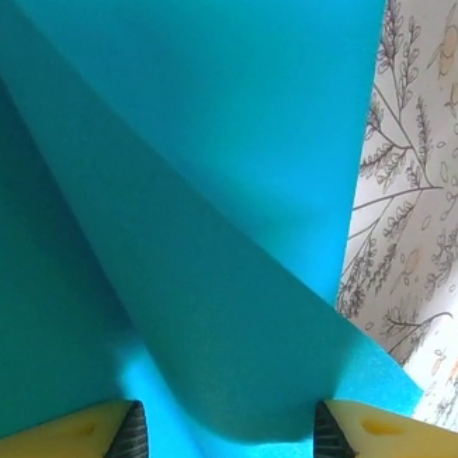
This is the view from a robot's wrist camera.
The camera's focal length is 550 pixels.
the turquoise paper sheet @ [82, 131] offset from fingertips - left 2 cm, up 5 cm and back 0 cm
